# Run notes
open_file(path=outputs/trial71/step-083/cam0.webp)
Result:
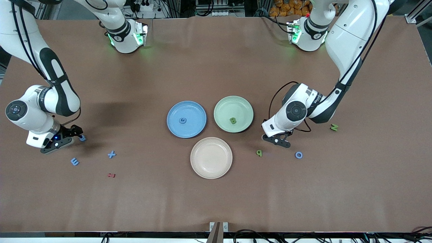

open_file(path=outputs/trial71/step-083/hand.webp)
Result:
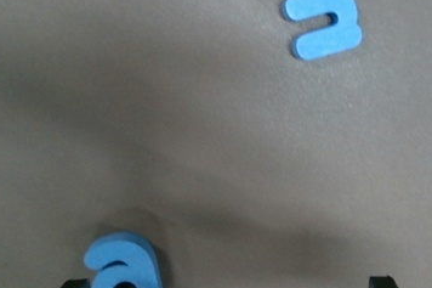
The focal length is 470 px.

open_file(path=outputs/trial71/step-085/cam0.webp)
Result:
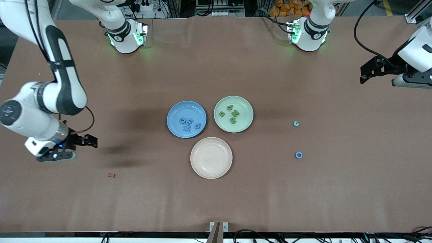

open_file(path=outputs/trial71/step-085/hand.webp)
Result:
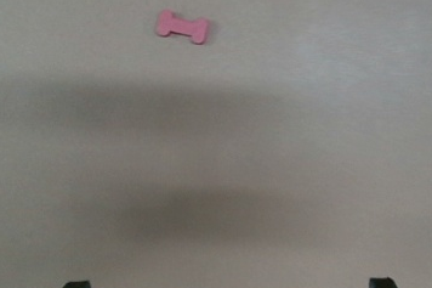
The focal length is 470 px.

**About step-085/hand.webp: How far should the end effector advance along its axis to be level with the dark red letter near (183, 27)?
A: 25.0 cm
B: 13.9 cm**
B

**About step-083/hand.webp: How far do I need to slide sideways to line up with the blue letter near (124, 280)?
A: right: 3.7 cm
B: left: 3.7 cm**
B

